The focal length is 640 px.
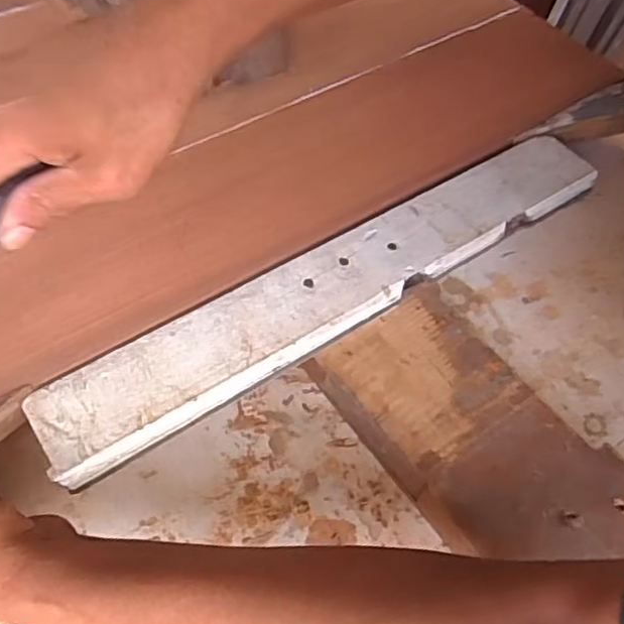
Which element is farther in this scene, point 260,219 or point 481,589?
point 260,219

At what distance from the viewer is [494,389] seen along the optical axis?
442 mm

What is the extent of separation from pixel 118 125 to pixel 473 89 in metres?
0.401

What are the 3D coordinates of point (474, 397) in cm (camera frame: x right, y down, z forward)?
(11.1, 5.9, 43.8)

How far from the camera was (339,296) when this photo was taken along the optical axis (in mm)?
451

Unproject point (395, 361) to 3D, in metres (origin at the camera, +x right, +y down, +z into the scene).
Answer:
(0.059, 0.035, 0.453)

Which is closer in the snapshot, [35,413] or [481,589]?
[481,589]

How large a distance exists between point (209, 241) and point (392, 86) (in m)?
0.245

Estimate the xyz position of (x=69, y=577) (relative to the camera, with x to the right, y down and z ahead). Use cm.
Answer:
(-11.4, 12.4, 30.0)

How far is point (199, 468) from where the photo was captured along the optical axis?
1.460 ft

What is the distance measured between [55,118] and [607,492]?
0.381 m

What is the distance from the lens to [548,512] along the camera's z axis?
39.5cm

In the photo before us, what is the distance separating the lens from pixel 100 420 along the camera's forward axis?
0.390 m

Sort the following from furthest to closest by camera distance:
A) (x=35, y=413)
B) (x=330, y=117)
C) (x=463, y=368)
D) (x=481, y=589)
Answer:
(x=330, y=117)
(x=463, y=368)
(x=35, y=413)
(x=481, y=589)

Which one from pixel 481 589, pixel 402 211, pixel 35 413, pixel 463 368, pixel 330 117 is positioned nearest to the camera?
pixel 481 589

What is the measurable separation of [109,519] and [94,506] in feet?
0.046

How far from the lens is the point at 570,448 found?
16.63 inches

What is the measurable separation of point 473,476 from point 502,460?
2.3 cm

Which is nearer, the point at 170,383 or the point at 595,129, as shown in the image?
the point at 170,383

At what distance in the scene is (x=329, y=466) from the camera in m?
0.448

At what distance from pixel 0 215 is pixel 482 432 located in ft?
1.028

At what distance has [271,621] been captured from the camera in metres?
0.285

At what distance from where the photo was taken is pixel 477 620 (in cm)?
27.7
